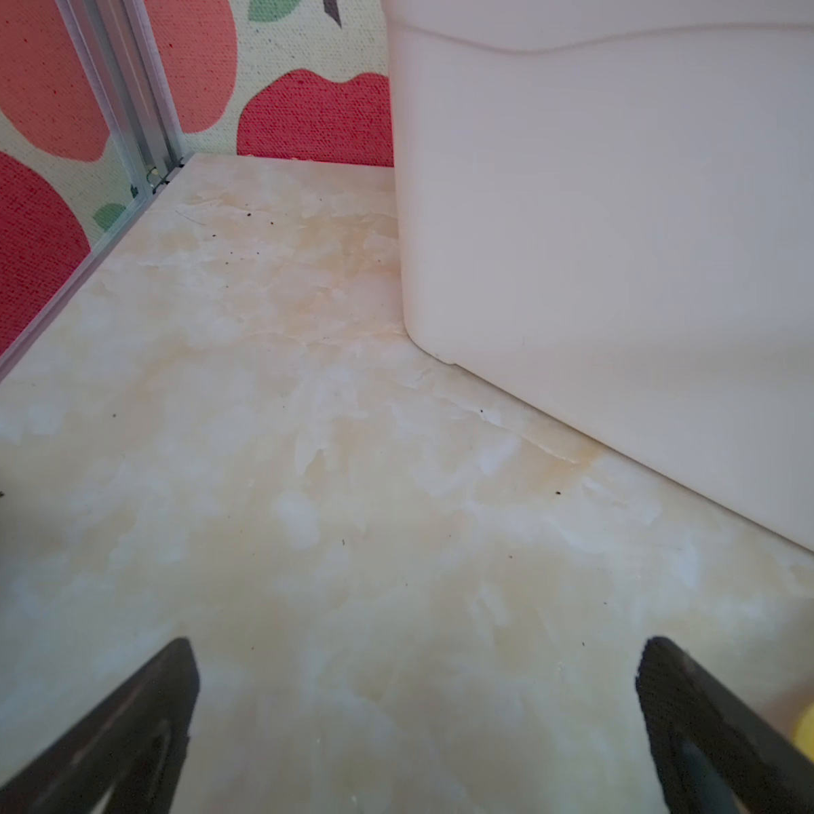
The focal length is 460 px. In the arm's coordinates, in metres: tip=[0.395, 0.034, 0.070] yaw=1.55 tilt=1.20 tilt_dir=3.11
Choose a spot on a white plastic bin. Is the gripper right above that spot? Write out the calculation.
White plastic bin: pixel (739, 216)
Going straight down, the gripper lands at: (412, 714)
Offset right in the image ~ 0.083 m
Offset up in the image ~ 0.090 m
Image right, in the arm's axes = (cos(yaw), sin(yaw)) = (cos(1.55), sin(1.55)) = (0.021, 1.000)
Image up, in the arm's axes = (-sin(yaw), cos(yaw)) = (-1.000, 0.021)
Move = offset right * image right + offset up * image up = 0.083 * (0.021, 1.000) + 0.090 * (-1.000, 0.021) = (-0.088, 0.085) m
Target = tip + move = (0.395, 0.034) + (-0.088, 0.085) = (0.307, 0.119) m
Distance to move = sqrt((-0.088)**2 + 0.085**2) = 0.122 m
Lined up (within 0.02 m)? 0.122 >= 0.02, so no
